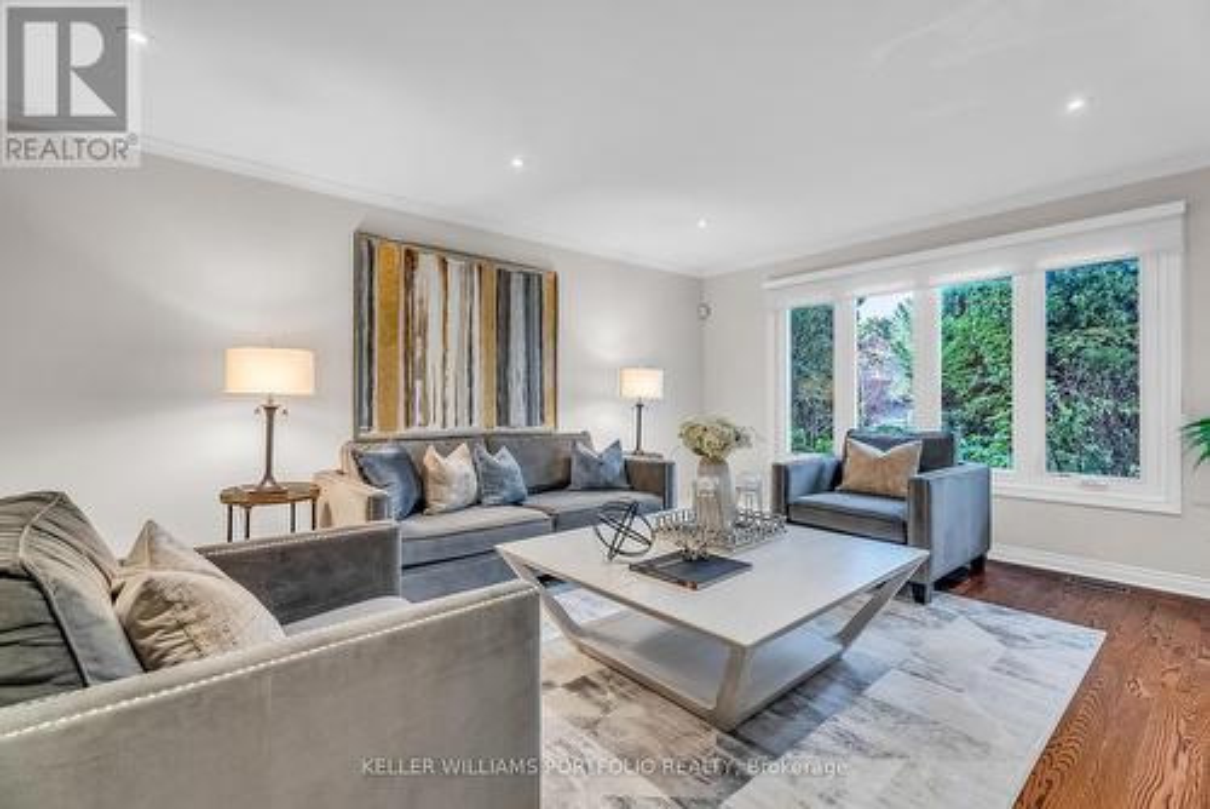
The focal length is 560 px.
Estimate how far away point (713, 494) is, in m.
2.35
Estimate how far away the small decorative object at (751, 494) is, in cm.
258.6
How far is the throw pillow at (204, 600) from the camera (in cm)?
95.0
